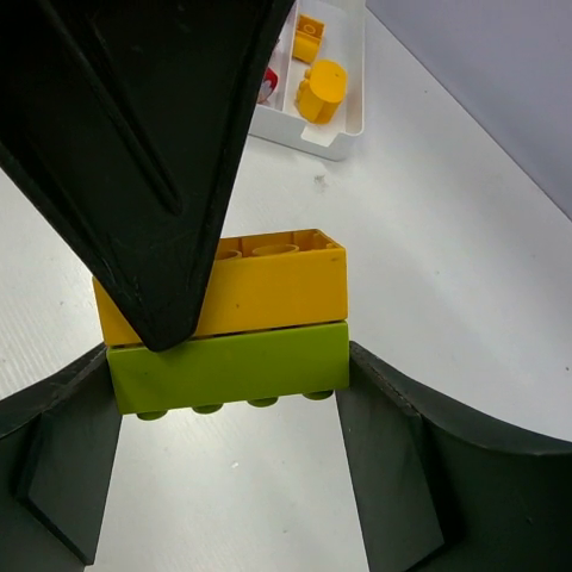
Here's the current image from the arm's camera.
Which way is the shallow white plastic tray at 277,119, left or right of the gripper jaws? right
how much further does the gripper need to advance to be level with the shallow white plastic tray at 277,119 318 millimetres
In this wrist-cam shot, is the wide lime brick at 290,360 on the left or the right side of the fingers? right
